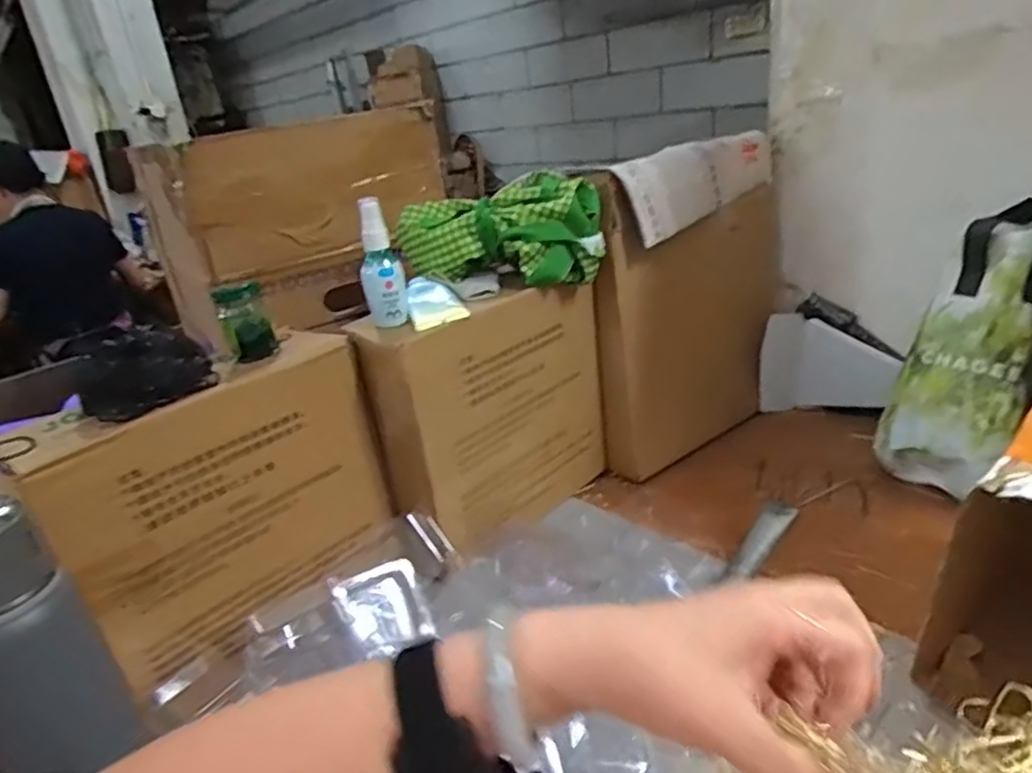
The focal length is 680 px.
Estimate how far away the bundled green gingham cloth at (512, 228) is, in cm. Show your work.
Edge pixels: (395, 240), (600, 224)
True size ≈ 22.4 cm
Apparent size = √((600 − 395)² + (240 − 224)²) = 206 px
Depth = focal length × true size / apparent size = 680 × 22.4 / 206 = 73.9 cm
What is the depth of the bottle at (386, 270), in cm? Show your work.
Edge pixels: (372, 196), (389, 328)
True size ≈ 12.4 cm
Apparent size = √((389 − 372)² + (328 − 196)²) = 133 px
Depth = focal length × true size / apparent size = 680 × 12.4 / 133 = 63.4 cm
